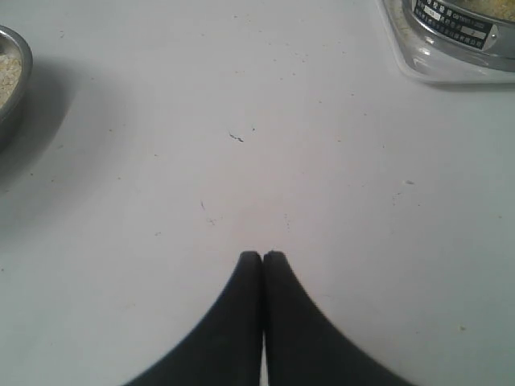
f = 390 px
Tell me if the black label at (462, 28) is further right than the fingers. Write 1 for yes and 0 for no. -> 1
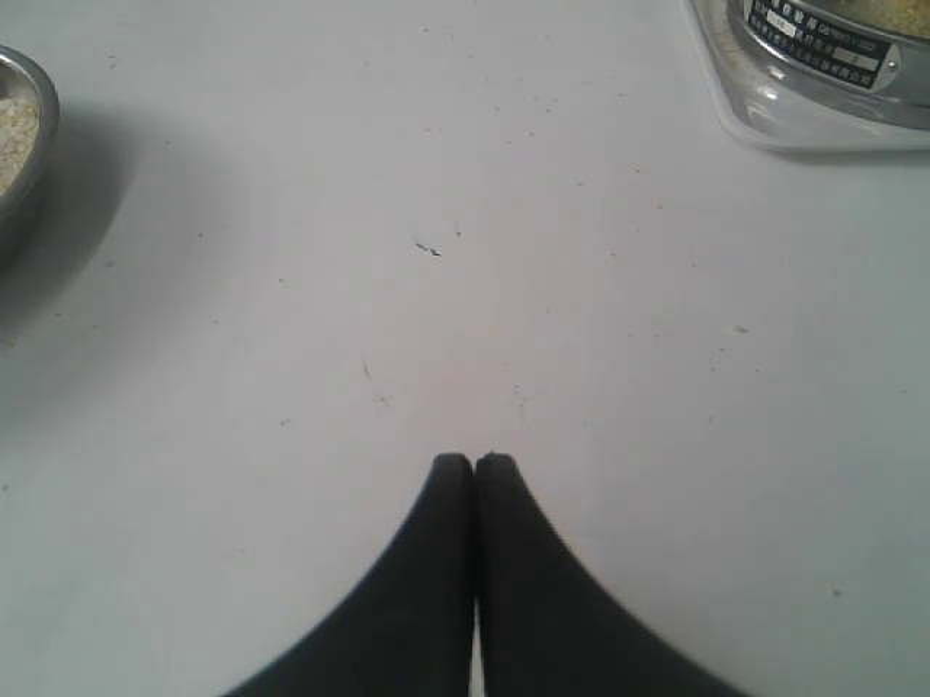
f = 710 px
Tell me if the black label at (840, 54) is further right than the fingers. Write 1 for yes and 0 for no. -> 1
